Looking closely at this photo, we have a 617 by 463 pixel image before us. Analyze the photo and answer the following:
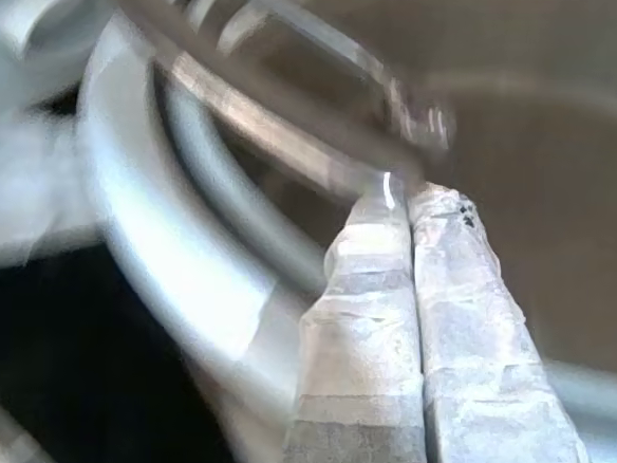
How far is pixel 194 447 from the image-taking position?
32.6 cm

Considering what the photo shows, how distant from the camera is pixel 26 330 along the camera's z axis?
374 millimetres

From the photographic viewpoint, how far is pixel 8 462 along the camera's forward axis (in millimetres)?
323

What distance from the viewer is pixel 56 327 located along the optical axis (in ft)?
1.230

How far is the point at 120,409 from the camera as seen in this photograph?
1.115 feet

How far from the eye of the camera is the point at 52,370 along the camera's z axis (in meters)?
0.356

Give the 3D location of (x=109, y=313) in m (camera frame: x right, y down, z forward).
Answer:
(-0.110, 0.046, 0.382)

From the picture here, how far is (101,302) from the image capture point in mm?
387

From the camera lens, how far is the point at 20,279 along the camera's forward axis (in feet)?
1.311

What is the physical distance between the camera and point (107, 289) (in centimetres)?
39.4

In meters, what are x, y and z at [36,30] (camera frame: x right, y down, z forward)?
(-0.169, -0.125, 0.434)
